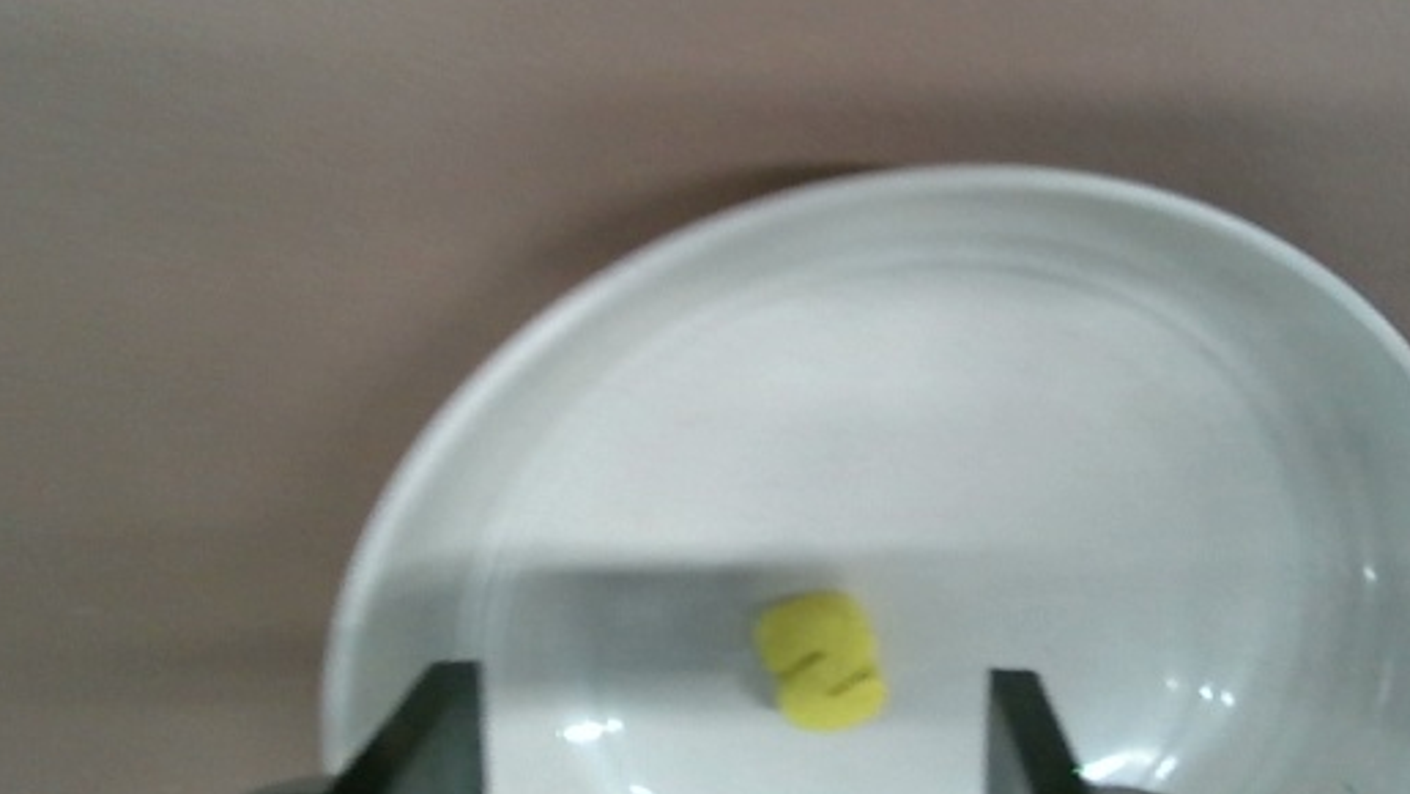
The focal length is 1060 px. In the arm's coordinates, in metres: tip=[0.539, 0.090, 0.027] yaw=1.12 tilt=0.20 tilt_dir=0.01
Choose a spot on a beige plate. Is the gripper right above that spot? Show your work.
Beige plate: pixel (1299, 376)
Where the gripper would land: (736, 618)
Offset right in the image: about 0.094 m
Offset up in the image: about 0.044 m
Image right, in the arm's axes = (cos(yaw), sin(yaw)) = (cos(1.12), sin(1.12)) = (0.436, 0.900)
Image up, in the arm's axes = (-sin(yaw), cos(yaw)) = (-0.900, 0.436)
Move = offset right * image right + offset up * image up = 0.094 * (0.436, 0.900) + 0.044 * (-0.900, 0.436) = (0.001, 0.104) m
New position = tip + move = (0.539, 0.090) + (0.001, 0.104) = (0.540, 0.194) m
Length of the move = sqrt(0.001^2 + 0.104^2) = 0.104 m
Lined up (within 0.02 m)? 0.104 >= 0.02, so no
